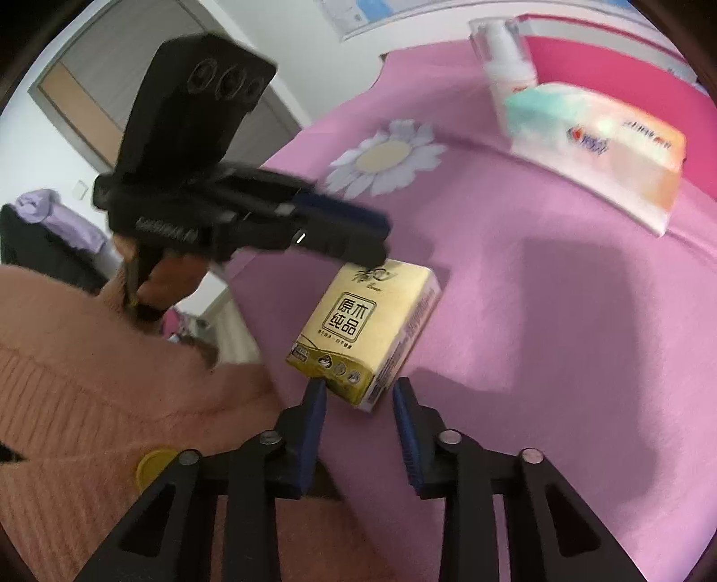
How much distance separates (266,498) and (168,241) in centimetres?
8.9

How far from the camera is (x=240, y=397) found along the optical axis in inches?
6.29

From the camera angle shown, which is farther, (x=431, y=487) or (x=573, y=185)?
(x=573, y=185)

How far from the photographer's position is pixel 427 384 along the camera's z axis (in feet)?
0.402

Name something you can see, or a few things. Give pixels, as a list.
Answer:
- knitted sleeve (90,358)

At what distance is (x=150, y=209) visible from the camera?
0.252 feet

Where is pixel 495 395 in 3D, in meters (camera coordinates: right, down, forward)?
(0.058, 0.034, 0.105)

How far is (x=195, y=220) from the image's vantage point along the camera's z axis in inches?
3.15

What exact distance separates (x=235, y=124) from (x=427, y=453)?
194 millimetres

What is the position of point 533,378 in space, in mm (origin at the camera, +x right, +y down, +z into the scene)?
(74, 27, 100)

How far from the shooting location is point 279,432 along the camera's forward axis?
7.9 centimetres

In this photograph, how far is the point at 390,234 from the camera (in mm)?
182

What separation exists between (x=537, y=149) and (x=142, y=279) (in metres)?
0.272

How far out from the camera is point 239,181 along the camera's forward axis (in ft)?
0.463

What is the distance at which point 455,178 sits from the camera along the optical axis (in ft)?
0.596

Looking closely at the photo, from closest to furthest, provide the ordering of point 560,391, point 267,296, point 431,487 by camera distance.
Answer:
1. point 431,487
2. point 560,391
3. point 267,296

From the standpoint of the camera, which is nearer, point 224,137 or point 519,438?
point 519,438

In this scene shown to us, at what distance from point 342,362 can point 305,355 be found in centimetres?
2.2
